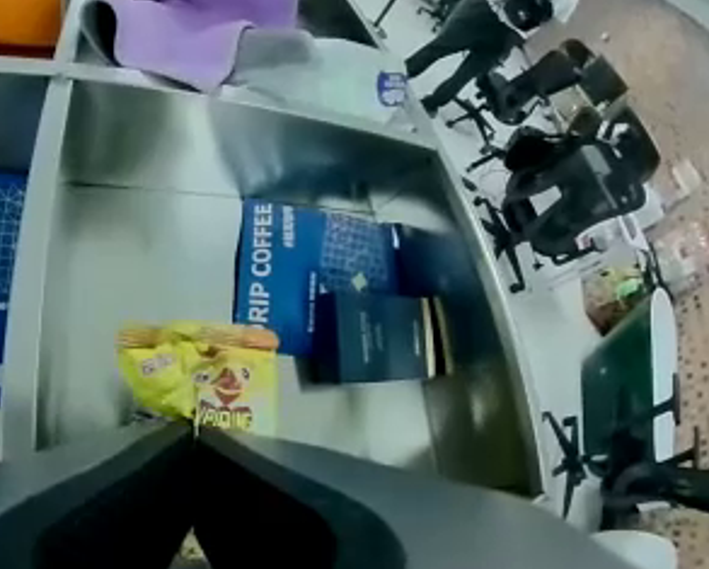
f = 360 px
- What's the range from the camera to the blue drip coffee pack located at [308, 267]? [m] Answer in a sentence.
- Looking through the camera, the blue drip coffee pack located at [308, 267] is about 0.222 m away.
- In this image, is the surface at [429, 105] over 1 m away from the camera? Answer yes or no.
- Yes.
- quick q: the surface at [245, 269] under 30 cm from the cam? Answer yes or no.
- Yes.
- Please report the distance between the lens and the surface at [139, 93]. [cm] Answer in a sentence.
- Relative to the camera, the surface at [139, 93] sits at a depth of 12.3 cm.
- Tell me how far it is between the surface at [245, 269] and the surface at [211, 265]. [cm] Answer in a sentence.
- The straight-line distance between the surface at [245, 269] and the surface at [211, 265] is 2.0 cm.
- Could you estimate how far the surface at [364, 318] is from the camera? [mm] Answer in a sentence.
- Along the camera's viewing axis, the surface at [364, 318] is 220 mm out.
